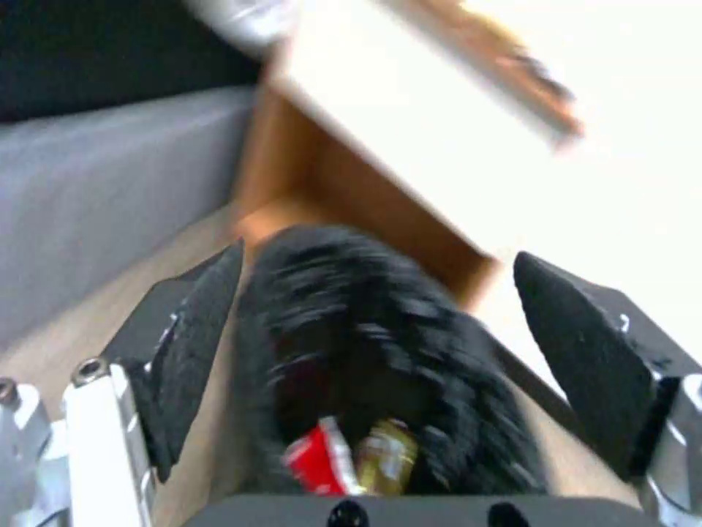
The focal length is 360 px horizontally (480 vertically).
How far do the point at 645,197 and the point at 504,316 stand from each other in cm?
32.6

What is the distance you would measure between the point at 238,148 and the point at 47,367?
0.425m

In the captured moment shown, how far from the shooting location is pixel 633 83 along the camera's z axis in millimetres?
654

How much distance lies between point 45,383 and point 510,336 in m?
0.865

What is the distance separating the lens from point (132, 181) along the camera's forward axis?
1.616 ft

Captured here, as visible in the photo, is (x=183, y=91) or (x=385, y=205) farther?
(x=385, y=205)

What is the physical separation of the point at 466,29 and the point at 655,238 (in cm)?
59.1

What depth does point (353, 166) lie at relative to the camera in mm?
832

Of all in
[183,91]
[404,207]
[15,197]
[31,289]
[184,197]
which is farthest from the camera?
[404,207]

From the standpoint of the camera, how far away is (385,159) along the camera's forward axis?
19.07 inches

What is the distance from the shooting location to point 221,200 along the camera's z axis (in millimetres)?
757

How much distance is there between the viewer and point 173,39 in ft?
1.578

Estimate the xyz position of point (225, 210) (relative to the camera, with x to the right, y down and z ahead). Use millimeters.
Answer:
(-267, -84, 765)

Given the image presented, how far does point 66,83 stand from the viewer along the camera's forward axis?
38.1 centimetres

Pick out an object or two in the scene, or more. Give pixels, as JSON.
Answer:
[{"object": "yellowish packet", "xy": [387, 448]}, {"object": "red wrapper", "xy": [322, 460]}, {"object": "black bag", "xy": [365, 330]}]

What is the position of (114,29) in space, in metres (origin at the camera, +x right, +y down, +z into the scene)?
(-0.268, -0.198, 0.401)

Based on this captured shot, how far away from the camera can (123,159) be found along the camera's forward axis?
1.511 ft

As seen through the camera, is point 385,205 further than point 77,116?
Yes
